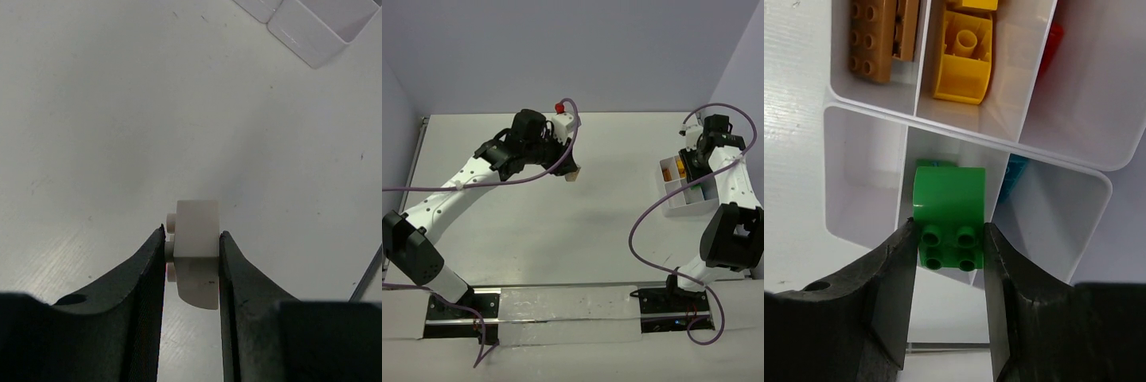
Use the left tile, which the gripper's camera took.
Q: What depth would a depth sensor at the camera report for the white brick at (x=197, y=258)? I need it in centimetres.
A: ~13.9 cm.
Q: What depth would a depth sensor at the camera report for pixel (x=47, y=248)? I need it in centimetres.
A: ~36.3 cm.
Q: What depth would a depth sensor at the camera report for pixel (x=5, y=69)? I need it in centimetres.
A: ~37.7 cm.
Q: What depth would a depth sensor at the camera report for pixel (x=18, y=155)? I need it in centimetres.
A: ~36.9 cm.
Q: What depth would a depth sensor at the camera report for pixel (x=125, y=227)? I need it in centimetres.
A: ~38.1 cm.
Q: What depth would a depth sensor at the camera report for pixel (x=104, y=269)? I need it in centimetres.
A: ~37.1 cm.
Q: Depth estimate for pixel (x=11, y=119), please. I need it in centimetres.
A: ~37.2 cm.
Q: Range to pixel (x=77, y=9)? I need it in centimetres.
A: ~40.0 cm.
